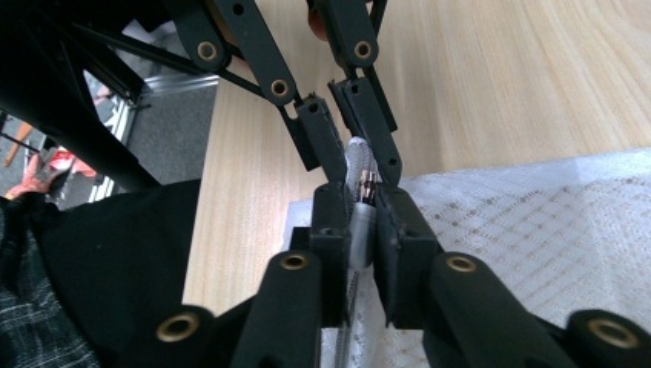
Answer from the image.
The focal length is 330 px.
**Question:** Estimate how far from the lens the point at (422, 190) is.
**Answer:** 15.7 cm

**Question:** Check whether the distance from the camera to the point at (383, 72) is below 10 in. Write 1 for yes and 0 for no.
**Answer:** 1

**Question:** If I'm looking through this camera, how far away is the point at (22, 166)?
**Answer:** 118.5 cm

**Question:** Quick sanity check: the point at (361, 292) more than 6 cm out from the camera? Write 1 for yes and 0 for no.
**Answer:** 1

